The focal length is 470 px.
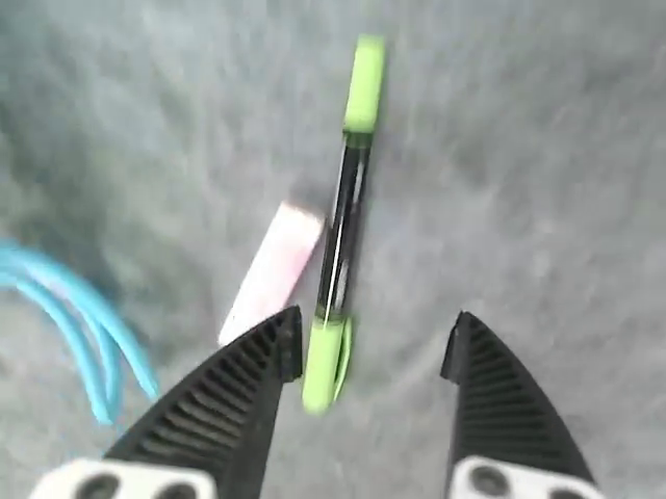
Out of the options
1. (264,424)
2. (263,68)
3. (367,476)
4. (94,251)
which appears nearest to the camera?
(264,424)

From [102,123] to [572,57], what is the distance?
160 millimetres

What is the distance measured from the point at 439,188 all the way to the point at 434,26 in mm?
53

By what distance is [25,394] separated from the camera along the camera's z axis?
7.87 inches

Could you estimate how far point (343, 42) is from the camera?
0.15 metres

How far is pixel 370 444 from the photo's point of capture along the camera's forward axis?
20.5 cm

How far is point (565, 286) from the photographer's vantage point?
0.18 meters

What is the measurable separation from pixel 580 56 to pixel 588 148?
3.0cm

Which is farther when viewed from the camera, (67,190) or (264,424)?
(67,190)

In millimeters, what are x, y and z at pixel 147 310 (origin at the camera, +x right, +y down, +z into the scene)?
(-77, 24, 186)

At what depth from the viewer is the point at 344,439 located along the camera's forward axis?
0.20 m

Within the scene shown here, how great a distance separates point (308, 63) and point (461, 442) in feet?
0.41

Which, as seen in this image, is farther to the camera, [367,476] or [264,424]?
[367,476]

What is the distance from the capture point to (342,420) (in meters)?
0.20

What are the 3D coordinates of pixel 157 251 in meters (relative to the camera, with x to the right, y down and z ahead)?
(-0.070, 0.000, 0.178)

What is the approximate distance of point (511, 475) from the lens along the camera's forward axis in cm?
7.3

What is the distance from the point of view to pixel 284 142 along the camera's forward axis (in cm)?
16.4

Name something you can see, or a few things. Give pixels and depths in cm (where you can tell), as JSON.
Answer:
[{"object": "cord", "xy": [62, 312]}, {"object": "pink eraser", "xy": [273, 272], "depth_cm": 17.0}, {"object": "green-capped pen", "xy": [348, 208], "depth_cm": 16.6}]
